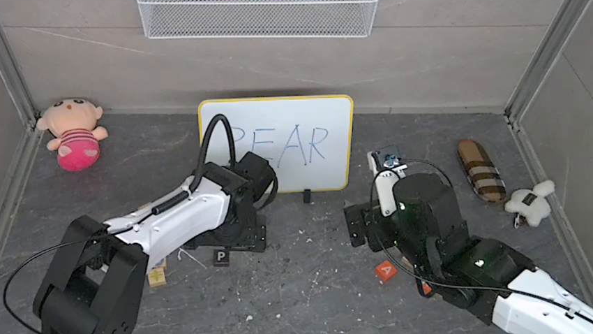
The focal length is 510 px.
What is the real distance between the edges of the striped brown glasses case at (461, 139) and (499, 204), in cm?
16.7
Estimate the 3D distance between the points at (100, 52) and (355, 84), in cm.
59.1
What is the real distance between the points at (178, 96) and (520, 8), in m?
0.777
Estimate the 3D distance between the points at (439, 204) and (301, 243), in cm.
47.3
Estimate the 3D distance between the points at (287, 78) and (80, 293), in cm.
78.3
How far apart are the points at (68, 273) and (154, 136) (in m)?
0.690
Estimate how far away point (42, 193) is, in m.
1.095
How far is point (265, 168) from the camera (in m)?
0.794
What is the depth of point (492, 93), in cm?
124.2
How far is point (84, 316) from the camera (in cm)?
51.4
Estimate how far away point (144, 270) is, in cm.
51.5
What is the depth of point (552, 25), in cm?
107.8
